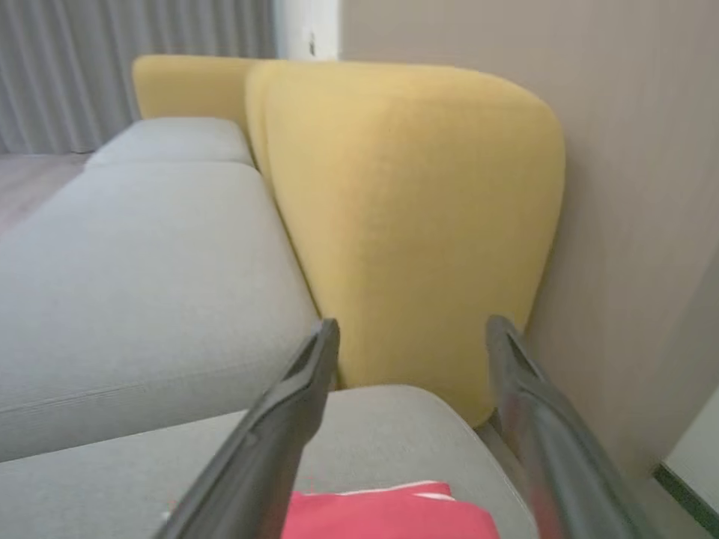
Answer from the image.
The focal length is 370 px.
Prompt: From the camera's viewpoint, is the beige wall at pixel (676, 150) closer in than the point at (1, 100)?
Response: yes

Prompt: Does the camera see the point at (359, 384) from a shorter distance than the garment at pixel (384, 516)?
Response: no

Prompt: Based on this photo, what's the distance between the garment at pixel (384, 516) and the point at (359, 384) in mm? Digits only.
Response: 296

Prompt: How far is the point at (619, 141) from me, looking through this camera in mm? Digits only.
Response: 435

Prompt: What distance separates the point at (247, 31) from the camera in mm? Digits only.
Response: 3124

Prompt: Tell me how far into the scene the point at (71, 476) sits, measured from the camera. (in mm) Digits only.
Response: 317

